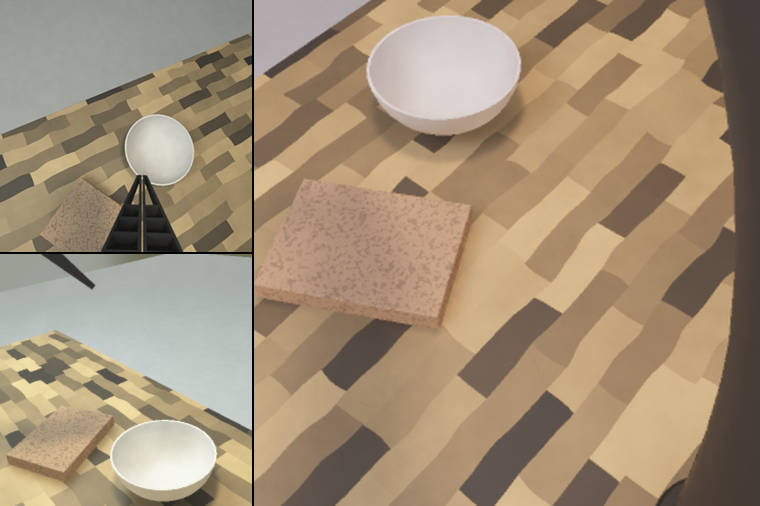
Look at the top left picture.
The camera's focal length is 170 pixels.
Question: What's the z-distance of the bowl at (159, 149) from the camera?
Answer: Roughly 440 mm.

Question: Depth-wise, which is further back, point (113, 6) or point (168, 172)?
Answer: My answer is point (113, 6).

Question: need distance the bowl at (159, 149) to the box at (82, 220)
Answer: Roughly 239 mm.

